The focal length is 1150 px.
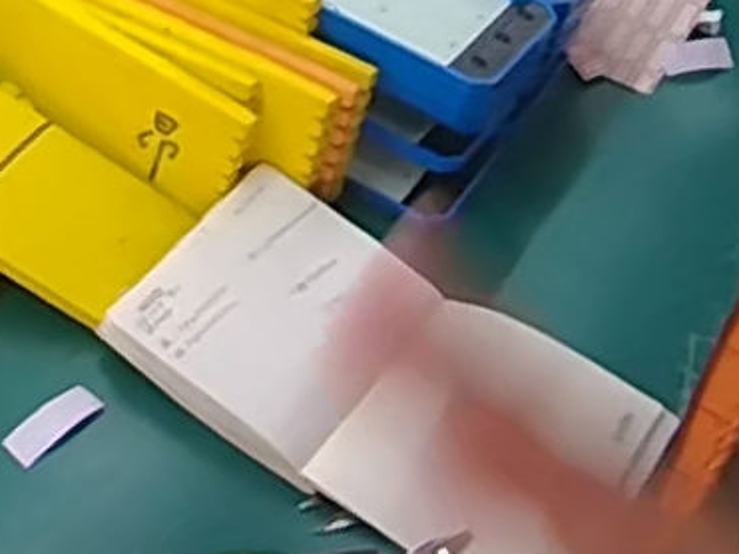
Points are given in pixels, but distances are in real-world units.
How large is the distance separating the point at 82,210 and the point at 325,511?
0.627 feet

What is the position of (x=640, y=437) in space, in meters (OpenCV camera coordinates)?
(0.123, 0.073, 0.536)

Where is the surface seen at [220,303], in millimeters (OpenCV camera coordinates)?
(-71, 13, 543)

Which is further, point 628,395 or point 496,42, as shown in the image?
point 496,42

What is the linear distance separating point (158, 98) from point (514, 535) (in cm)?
27.1

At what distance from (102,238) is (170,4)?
0.131 metres

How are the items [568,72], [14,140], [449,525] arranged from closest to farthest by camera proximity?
1. [449,525]
2. [14,140]
3. [568,72]

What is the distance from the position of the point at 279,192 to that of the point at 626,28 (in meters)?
0.288

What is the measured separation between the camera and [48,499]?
1.652ft

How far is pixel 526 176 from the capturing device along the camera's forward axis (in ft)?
2.331

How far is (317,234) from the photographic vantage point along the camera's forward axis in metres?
0.579

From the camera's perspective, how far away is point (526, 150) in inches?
27.65

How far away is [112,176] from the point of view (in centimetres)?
57.8

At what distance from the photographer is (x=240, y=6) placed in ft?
1.975

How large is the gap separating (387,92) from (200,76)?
10.2 centimetres

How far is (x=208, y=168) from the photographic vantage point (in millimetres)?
583

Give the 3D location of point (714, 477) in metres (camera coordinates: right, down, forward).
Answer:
(0.159, 0.093, 0.547)

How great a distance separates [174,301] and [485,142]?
20.9 centimetres

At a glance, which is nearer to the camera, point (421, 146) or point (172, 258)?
point (172, 258)

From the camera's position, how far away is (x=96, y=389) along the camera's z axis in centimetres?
54.5

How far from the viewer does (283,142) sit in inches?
23.03

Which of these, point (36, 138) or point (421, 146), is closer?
point (36, 138)

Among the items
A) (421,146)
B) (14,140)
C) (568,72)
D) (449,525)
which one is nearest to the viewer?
(449,525)
